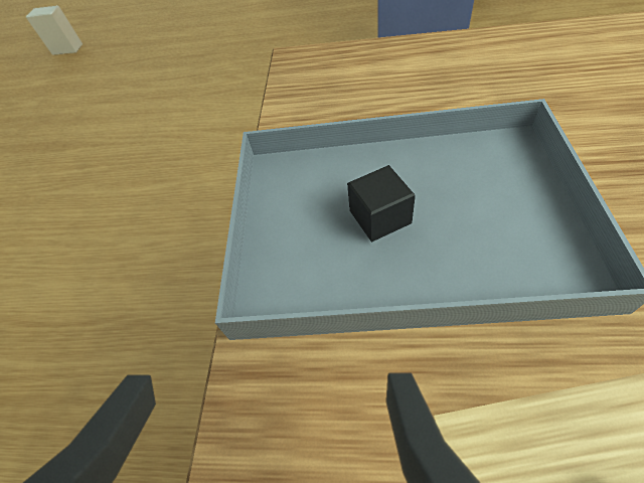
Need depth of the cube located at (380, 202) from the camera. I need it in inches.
7.6in

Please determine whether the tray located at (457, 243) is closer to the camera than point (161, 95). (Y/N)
Y

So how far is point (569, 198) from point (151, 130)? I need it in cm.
170.3cm

